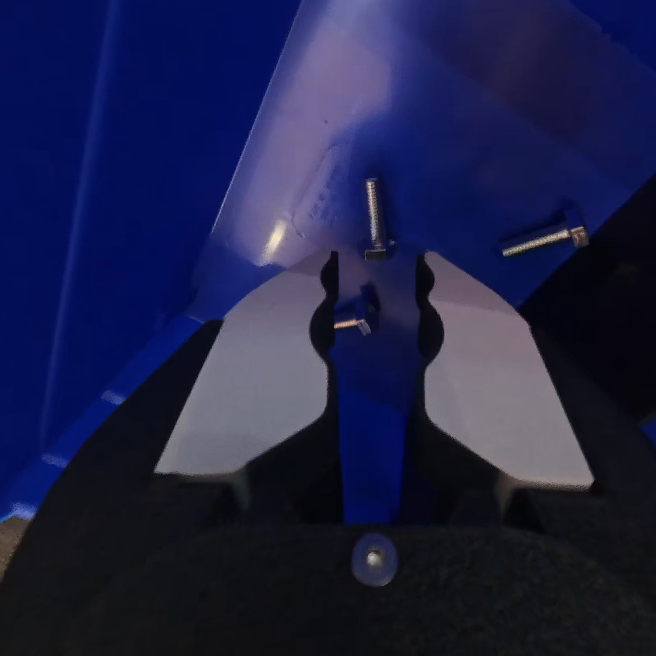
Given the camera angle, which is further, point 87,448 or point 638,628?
point 87,448

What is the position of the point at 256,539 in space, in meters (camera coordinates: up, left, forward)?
(-0.026, 0.008, 0.056)

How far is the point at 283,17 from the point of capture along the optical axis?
0.11 m

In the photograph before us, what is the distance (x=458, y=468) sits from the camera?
6.9 cm

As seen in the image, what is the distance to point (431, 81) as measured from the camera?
4.61 inches

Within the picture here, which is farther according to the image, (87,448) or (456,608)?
(87,448)

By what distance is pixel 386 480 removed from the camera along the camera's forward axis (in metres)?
0.20

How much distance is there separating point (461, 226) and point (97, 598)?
0.463 ft

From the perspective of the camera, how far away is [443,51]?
11.1 centimetres

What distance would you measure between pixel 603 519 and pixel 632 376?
0.209ft

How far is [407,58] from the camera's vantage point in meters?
0.12

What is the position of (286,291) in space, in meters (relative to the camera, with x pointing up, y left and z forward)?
(0.010, 0.009, 0.106)

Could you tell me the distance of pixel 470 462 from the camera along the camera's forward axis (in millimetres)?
66

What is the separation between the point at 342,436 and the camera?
7.86 inches

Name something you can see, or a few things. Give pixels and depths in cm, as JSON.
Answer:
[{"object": "blue bin", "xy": [59, 119], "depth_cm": 6.7}, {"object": "bolt", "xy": [375, 221], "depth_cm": 14.4}]

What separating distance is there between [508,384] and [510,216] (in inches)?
3.53

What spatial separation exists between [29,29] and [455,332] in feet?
0.28
